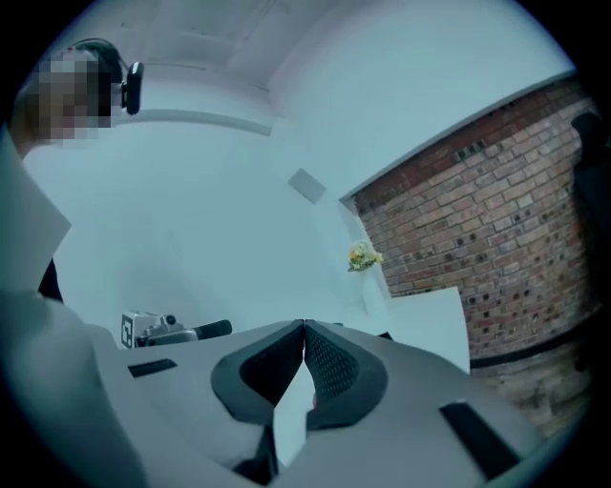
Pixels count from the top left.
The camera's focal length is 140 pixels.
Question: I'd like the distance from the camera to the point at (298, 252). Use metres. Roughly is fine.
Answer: 0.74

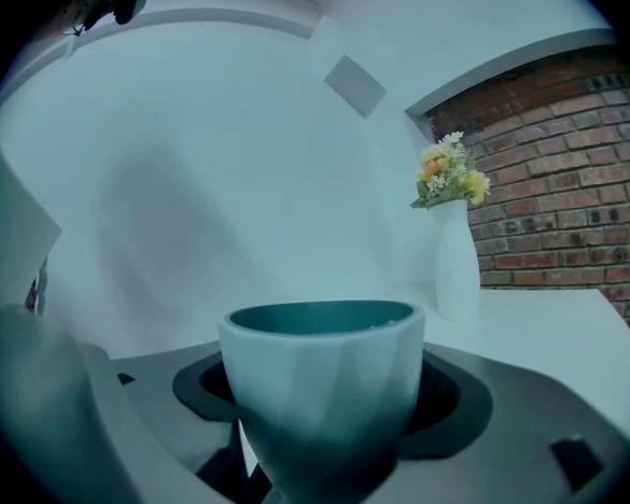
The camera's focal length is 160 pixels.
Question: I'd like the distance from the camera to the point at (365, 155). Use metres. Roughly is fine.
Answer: 0.52

